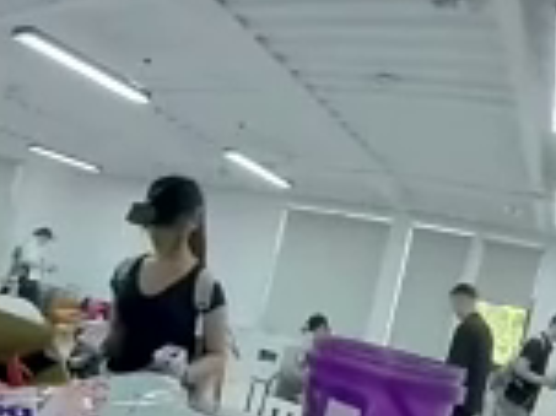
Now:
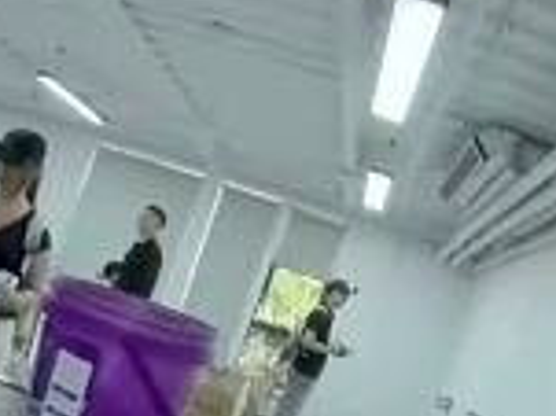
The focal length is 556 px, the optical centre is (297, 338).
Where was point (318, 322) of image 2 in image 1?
[534, 351]
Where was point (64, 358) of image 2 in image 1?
[333, 406]
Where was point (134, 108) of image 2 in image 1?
[317, 168]
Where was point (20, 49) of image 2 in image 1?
[204, 131]
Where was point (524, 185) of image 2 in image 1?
out of view
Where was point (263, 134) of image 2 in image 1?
[445, 172]
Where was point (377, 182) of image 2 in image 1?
out of view
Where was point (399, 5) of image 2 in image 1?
out of view
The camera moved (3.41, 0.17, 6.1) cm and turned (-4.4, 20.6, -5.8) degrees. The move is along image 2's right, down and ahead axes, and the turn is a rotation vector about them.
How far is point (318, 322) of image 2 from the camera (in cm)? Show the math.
Same point in image 1: (534, 351)
Lens distortion: too large to triangulate
Depth by eye ~ 418.4 cm
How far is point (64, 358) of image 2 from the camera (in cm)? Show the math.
Same point in image 1: (333, 406)
Lens distortion: too large to triangulate
Depth by eye ~ 43.4 cm
